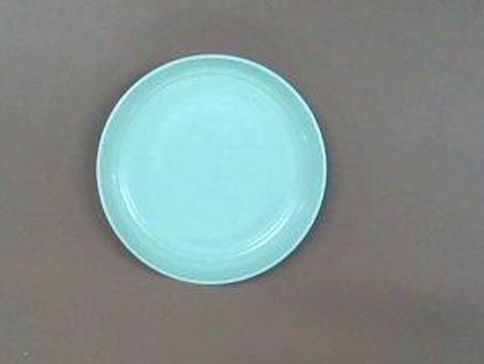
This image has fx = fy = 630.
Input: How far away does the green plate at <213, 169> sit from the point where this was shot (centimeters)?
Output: 56.5cm
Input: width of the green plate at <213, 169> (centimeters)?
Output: 20.0cm
